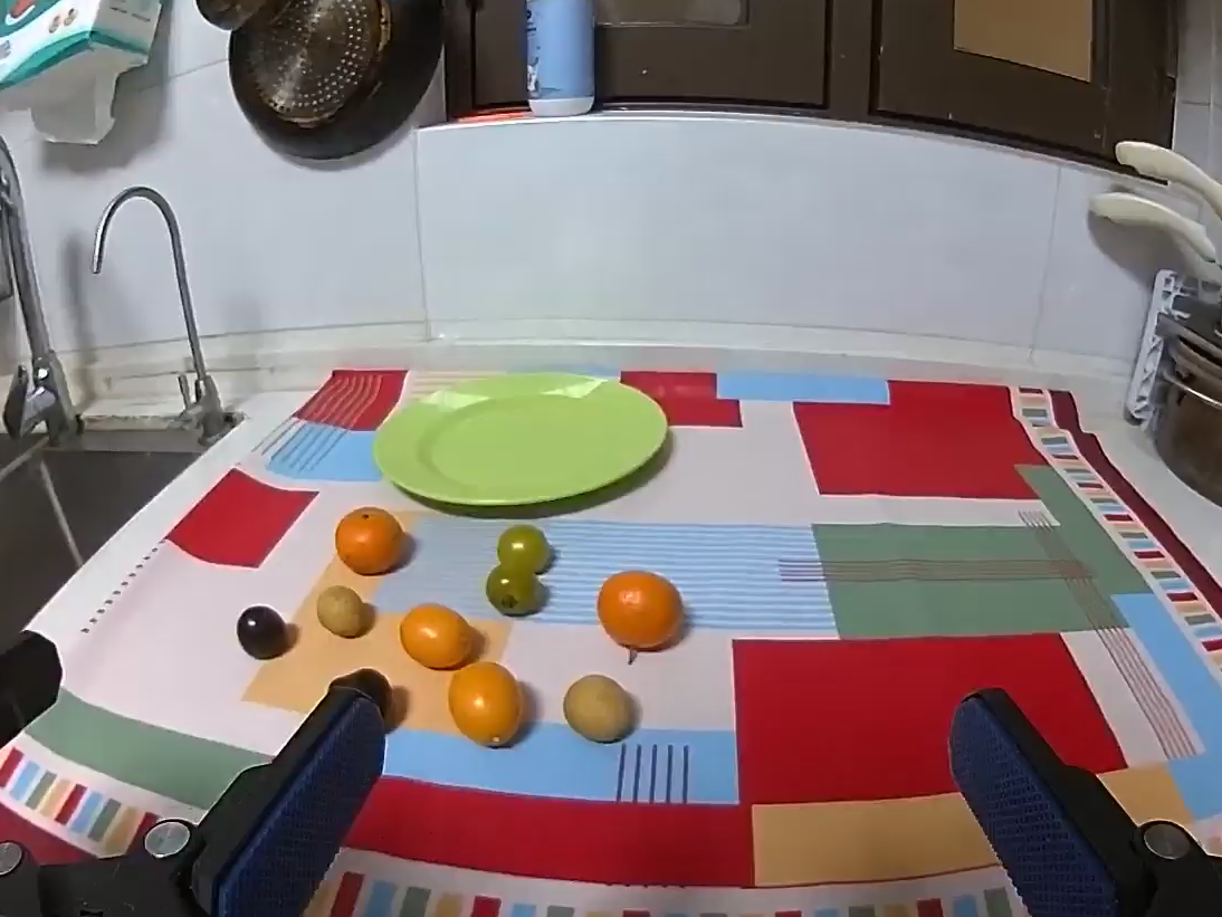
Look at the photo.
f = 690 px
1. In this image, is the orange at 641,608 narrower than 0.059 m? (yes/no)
Yes.
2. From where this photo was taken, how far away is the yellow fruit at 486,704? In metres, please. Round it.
Around 0.27 m.
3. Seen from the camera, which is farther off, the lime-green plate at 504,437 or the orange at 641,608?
The lime-green plate.
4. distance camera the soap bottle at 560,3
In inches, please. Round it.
Around 19 in.
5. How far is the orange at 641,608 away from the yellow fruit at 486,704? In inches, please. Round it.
Around 3 in.
